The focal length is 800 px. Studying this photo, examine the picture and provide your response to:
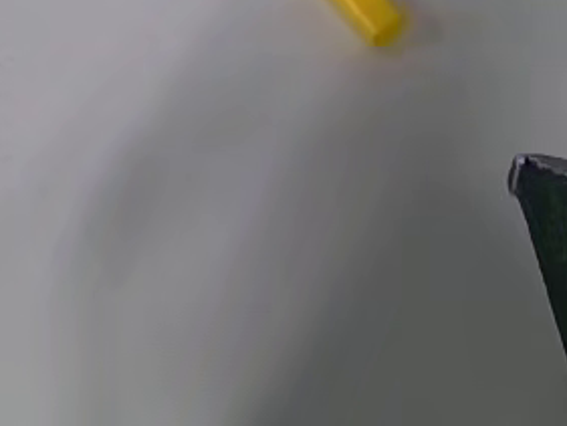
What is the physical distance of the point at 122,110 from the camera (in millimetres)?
191

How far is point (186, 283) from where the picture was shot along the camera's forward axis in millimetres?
169

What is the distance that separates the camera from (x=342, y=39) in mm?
198

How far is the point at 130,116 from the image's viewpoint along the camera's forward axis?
19.0cm

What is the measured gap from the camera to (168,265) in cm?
17.1

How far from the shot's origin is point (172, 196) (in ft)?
0.588
